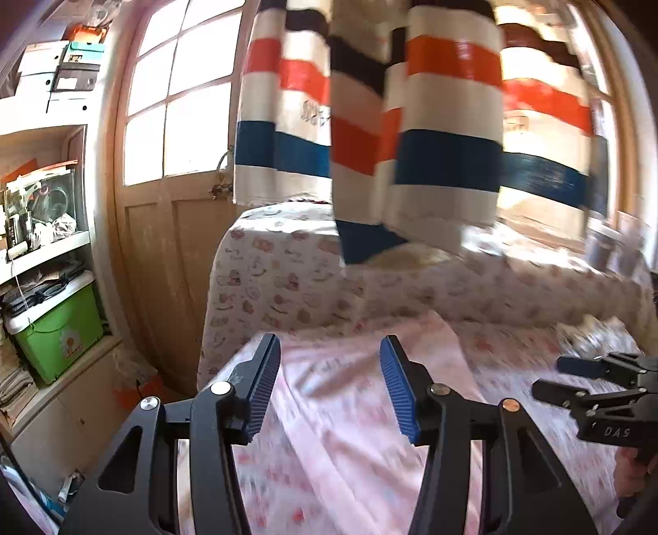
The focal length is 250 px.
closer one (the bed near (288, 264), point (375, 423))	point (375, 423)
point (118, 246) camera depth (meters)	0.807
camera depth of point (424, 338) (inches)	13.9
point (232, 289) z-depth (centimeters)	50.9
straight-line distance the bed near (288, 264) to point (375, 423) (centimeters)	32.0
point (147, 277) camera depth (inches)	32.6
